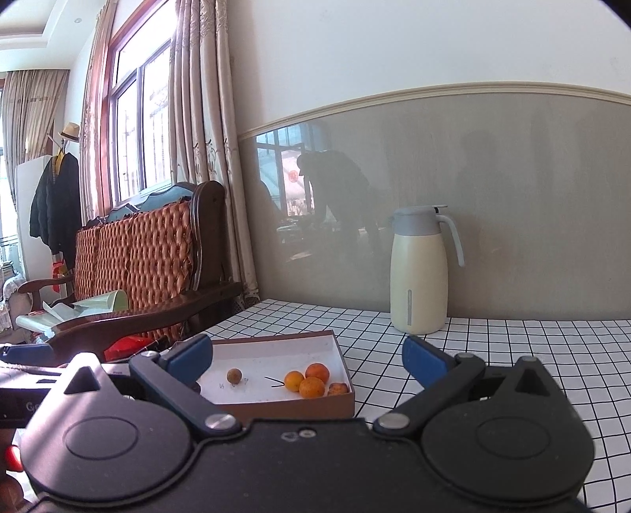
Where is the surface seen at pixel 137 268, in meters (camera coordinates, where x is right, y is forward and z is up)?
(-0.688, 1.045, 0.000)

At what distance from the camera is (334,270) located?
839 mm

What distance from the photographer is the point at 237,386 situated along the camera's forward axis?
47.8 centimetres

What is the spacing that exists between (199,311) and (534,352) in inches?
32.75

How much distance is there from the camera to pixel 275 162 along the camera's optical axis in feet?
2.841

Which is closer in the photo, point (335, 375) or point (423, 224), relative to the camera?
point (335, 375)

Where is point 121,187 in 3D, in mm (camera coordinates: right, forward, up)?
(-1402, 1825, 609)

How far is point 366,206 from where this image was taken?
748mm

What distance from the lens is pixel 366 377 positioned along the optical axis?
1.572ft

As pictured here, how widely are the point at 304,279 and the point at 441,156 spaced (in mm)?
530

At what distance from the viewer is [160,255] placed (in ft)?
3.096

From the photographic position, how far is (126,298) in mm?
1056

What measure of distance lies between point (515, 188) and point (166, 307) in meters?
0.917

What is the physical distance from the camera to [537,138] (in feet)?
1.549

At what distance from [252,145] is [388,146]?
451 millimetres

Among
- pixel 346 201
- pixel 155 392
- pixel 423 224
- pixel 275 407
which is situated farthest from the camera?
pixel 346 201

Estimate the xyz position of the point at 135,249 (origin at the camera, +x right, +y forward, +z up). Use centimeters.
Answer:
(-72.2, 107.5, 8.1)

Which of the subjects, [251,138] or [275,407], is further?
[251,138]

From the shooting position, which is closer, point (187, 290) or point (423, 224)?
point (423, 224)

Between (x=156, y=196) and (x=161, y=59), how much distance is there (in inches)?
39.69

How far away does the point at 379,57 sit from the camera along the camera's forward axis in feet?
2.059

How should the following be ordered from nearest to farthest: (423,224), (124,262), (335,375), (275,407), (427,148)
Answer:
(275,407) → (335,375) → (423,224) → (427,148) → (124,262)

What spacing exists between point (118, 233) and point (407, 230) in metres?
1.273
